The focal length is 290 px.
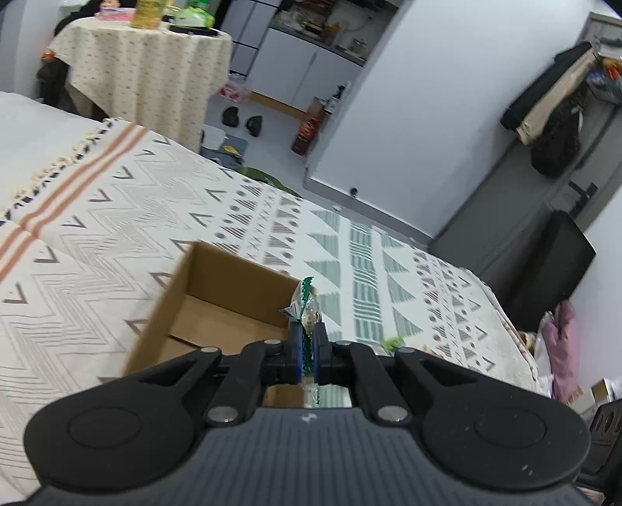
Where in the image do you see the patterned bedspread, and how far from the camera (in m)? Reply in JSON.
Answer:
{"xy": [155, 202], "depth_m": 0.456}

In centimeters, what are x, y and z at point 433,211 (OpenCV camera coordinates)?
(77.5, -29.6, 164.9)

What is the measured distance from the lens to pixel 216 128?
1.659 meters

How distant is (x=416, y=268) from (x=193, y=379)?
0.649 m

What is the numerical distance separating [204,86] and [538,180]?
4.845 feet

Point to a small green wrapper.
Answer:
(393, 343)

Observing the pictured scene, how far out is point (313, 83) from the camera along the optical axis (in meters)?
2.197

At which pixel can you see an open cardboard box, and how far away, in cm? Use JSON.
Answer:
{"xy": [218, 304], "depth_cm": 36.1}

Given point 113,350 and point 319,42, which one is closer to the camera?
point 113,350

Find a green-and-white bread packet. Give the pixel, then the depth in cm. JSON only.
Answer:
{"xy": [305, 307], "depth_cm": 14.3}

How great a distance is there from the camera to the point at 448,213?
1.650 metres

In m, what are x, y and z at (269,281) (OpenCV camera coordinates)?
(-0.043, 0.026, 0.331)

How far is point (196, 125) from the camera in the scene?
783 millimetres

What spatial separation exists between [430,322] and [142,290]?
51.6 cm

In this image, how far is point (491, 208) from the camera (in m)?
1.340

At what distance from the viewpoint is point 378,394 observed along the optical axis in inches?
2.66

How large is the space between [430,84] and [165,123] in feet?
3.978

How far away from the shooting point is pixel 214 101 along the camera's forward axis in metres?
1.982

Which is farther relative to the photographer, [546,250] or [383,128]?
[383,128]

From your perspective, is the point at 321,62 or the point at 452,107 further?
the point at 321,62

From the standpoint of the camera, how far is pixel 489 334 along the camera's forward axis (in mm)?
585

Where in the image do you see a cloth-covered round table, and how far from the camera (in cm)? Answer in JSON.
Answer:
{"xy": [147, 65], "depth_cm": 52.1}
